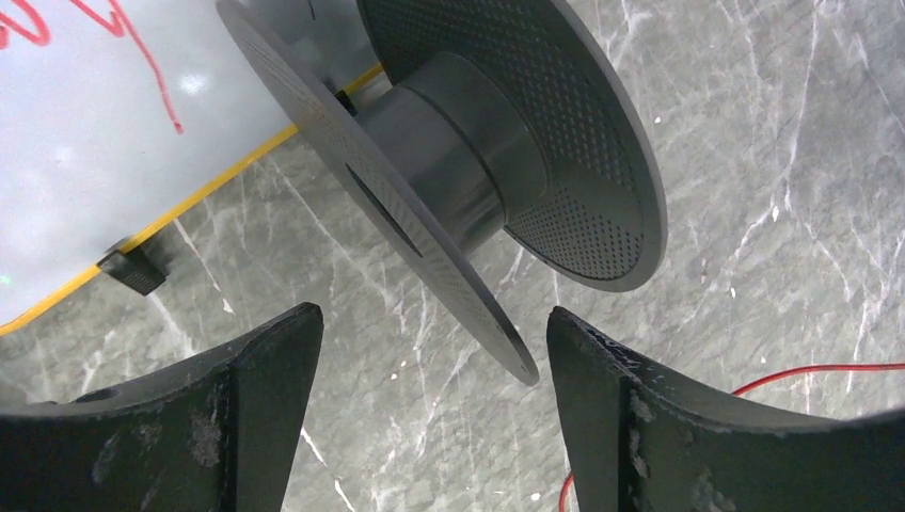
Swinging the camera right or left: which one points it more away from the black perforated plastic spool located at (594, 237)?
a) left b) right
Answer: a
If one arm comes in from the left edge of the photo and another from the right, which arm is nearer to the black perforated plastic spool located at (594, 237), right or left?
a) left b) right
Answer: b
